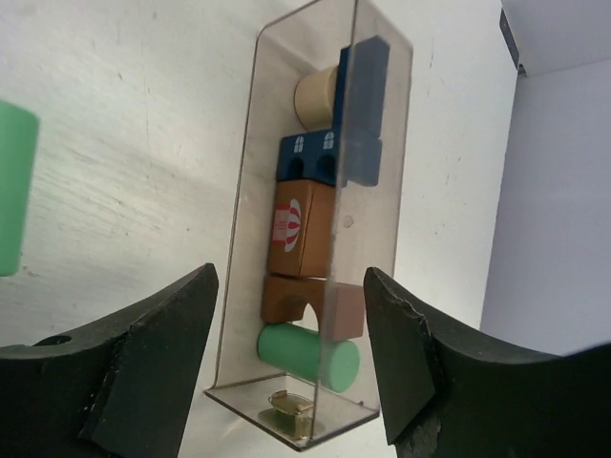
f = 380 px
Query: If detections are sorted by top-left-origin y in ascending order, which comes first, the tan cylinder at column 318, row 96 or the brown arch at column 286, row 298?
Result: The tan cylinder.
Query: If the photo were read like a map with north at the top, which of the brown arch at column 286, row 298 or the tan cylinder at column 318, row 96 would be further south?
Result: The brown arch.
